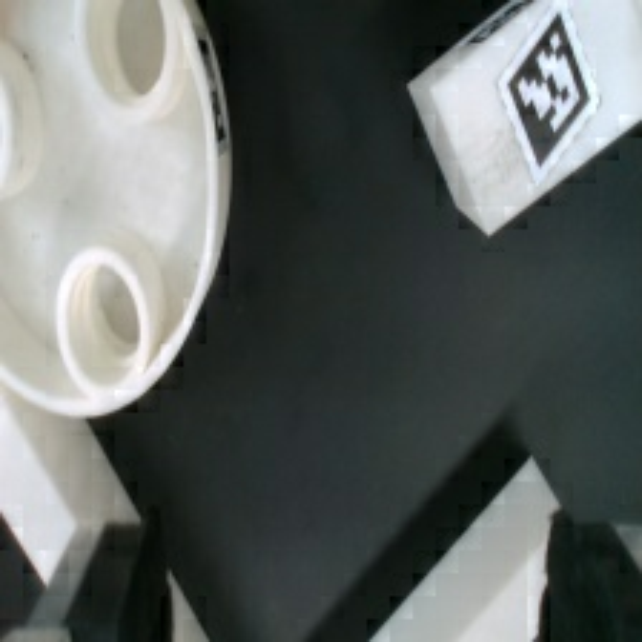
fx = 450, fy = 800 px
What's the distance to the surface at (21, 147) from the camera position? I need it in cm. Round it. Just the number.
16
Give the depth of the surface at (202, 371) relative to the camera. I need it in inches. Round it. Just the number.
8
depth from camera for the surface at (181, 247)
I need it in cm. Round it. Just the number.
17
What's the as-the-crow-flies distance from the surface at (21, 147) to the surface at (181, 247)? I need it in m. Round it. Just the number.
0.06
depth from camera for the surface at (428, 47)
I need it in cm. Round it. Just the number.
18
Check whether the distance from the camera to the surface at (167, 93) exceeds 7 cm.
Yes
